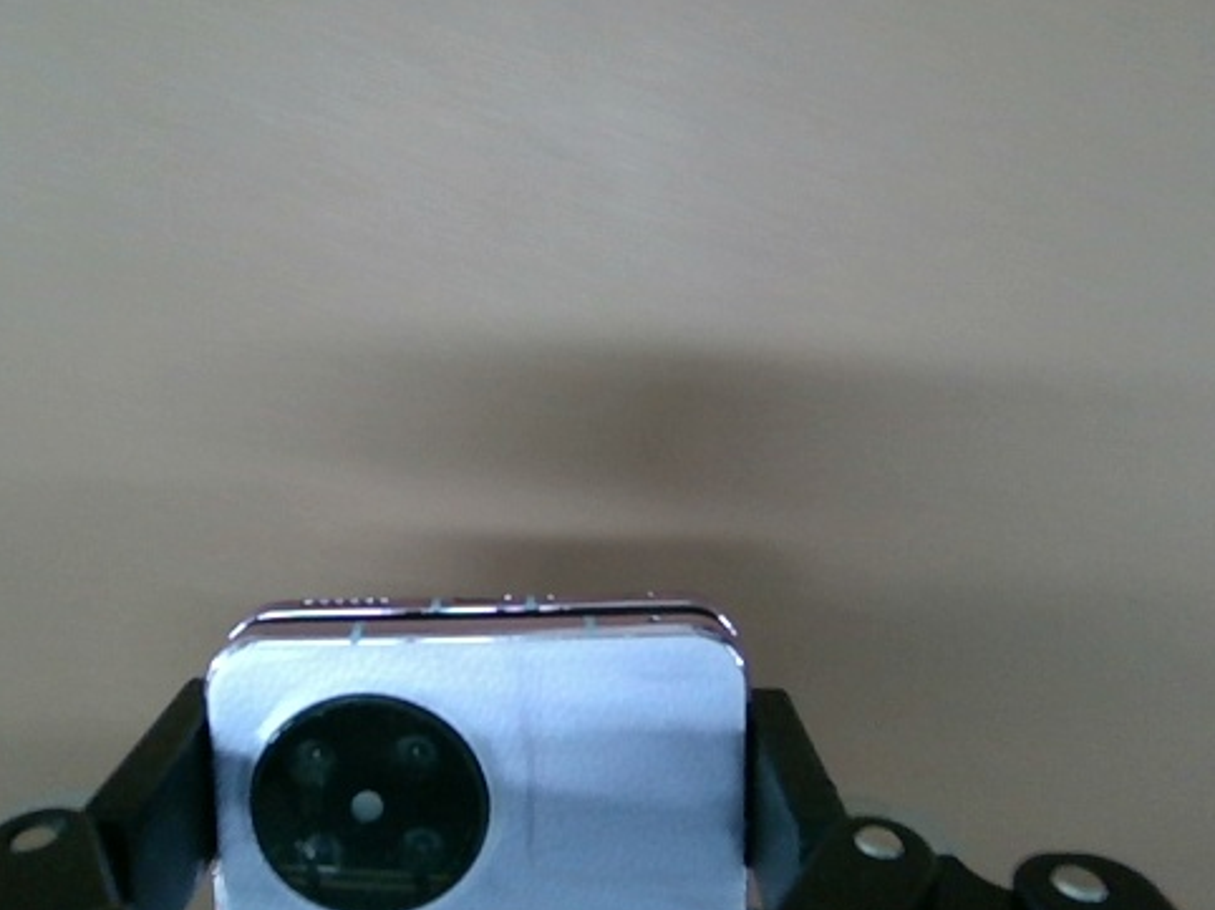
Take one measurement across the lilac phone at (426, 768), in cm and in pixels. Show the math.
Physical span ≈ 7.4 cm
Endpoints: (215, 768), (744, 768)
Span in the image = 744 - 215 = 529 px
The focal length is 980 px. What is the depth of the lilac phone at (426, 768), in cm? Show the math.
Depth = focal length × physical span / span in the image = 980 × 7.4 / 529 = 13.7 cm
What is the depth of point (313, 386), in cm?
23.6
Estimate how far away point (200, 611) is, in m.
0.244
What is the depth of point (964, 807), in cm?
23.5
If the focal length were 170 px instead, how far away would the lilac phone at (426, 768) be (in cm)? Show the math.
Depth = focal length × physical span / span in the image = 170 × 7.4 / 529 = 2.4 cm
